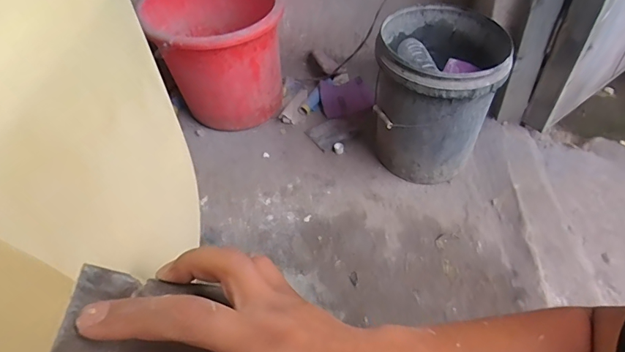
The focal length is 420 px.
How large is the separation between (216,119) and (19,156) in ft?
3.70

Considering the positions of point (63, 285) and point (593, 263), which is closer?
point (63, 285)

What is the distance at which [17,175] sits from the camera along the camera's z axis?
0.19 m

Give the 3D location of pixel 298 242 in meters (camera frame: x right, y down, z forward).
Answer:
(-0.030, 0.161, 1.026)

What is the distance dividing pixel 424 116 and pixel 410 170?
0.677ft

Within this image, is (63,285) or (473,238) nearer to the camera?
(63,285)

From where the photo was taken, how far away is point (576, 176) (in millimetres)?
1133

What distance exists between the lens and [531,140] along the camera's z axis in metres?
1.24

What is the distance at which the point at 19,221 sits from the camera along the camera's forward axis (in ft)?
0.61

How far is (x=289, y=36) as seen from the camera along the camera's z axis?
4.936 feet

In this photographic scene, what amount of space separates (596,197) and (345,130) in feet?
2.47

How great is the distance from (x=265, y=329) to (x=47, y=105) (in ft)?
0.48

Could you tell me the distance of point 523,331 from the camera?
0.28 metres

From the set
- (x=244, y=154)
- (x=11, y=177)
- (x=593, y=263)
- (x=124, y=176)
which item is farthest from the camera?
(x=244, y=154)

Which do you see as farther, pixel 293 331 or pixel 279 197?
pixel 279 197

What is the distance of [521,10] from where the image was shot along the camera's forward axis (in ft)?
3.39

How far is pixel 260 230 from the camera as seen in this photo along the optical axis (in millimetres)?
1071

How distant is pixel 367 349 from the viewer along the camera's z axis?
0.23 meters

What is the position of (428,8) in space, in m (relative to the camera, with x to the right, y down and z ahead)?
(0.296, -0.426, 1.038)

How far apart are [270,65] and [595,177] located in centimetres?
100.5

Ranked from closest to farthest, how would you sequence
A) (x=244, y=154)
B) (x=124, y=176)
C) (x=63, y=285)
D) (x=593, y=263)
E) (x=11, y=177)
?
(x=11, y=177), (x=63, y=285), (x=124, y=176), (x=593, y=263), (x=244, y=154)

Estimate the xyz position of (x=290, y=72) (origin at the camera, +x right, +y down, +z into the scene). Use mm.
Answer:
(-76, -386, 1606)

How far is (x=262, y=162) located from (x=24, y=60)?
3.383ft
